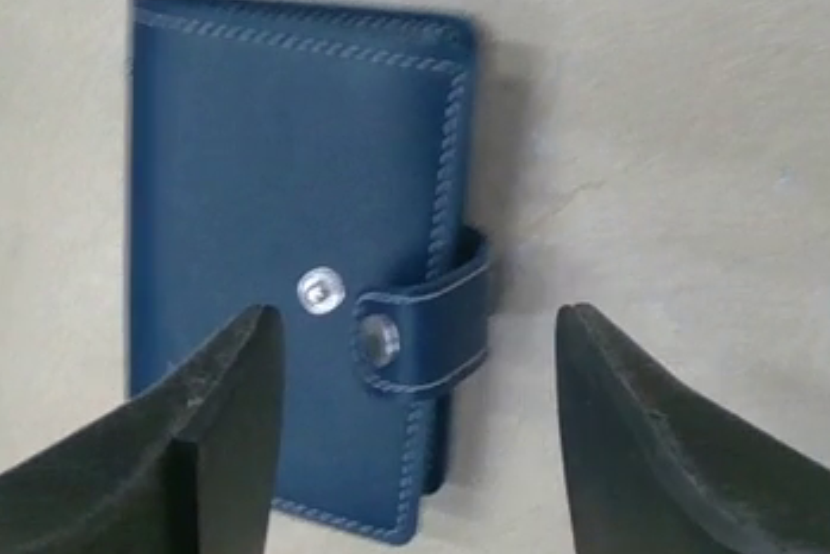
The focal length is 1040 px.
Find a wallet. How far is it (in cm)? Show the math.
Pixel: (300, 98)
Opposite edges: (304, 518), (311, 2)
Size in pixels = √((311 - 304)² + (518 - 2)²) = 516 px
True size ≈ 10.7 cm
Depth = focal length × true size / size in pixels = 1040 × 10.7 / 516 = 21.6 cm
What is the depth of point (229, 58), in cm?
20.2
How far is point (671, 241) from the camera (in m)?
0.200
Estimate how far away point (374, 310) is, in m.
0.196
